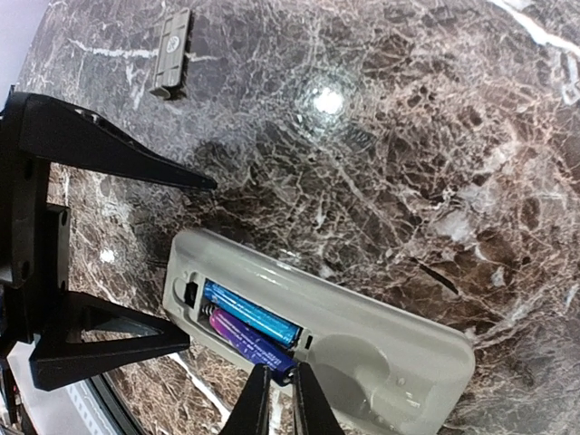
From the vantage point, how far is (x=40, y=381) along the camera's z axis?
0.299 feet

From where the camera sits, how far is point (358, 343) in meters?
0.091

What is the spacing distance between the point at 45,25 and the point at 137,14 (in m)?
0.354

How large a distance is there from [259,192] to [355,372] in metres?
0.082

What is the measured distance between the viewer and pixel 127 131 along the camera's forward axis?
184mm

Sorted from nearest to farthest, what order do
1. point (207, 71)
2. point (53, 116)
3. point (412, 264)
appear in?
point (53, 116)
point (412, 264)
point (207, 71)

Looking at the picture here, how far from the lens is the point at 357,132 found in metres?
0.112

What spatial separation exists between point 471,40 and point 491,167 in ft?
0.163

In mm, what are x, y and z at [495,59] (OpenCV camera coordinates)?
(79, -58, 85)

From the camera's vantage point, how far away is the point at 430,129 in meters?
0.099

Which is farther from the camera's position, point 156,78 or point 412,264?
point 156,78

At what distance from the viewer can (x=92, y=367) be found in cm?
10.6

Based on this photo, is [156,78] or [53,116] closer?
[53,116]

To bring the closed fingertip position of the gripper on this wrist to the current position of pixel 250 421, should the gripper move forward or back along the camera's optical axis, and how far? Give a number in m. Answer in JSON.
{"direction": "back", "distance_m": 0.033}

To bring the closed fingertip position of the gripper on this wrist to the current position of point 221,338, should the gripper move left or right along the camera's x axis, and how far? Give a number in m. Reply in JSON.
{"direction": "left", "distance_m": 0.025}

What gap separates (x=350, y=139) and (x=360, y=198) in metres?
0.023

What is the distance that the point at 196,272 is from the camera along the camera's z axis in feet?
0.408

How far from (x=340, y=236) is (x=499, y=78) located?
86mm

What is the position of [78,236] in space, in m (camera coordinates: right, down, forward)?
(-0.169, 0.015, 0.220)

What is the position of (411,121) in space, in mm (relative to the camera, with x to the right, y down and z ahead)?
(47, -35, 102)

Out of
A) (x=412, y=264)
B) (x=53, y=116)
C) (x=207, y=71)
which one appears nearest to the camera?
(x=53, y=116)

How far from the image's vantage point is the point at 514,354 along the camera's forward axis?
82 millimetres

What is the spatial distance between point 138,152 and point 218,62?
76 mm

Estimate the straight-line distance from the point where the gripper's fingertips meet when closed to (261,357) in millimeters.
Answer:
13

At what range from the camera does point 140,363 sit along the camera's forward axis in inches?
7.13

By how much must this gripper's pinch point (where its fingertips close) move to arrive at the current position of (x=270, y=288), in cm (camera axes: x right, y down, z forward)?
(-0.4, -2.7, 1.5)
